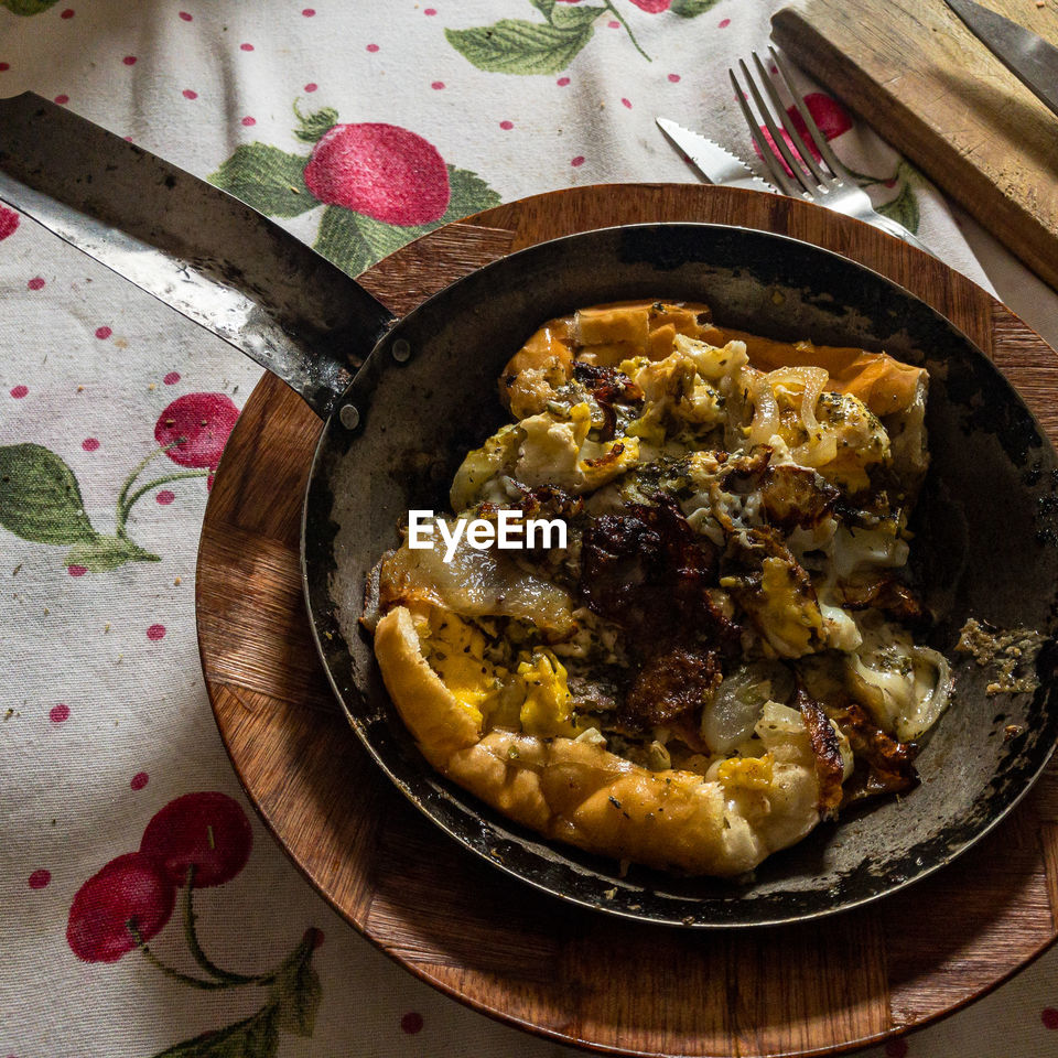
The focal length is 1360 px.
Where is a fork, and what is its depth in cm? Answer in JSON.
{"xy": [848, 192], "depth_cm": 47.8}
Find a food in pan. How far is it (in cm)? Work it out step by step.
Location: (676, 593)
Opposite edges: (515, 817), (844, 352)
Size in the image = √((844 − 515)² + (817 − 352)²) = 570 px
Physical size ≈ 14.7 cm
Distance from the camera = focal length × physical size ÷ size in the image = 1360 × 14.7 ÷ 570 = 35.1 cm
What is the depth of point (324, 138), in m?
0.504
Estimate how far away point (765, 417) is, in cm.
36.6
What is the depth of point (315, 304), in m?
0.359
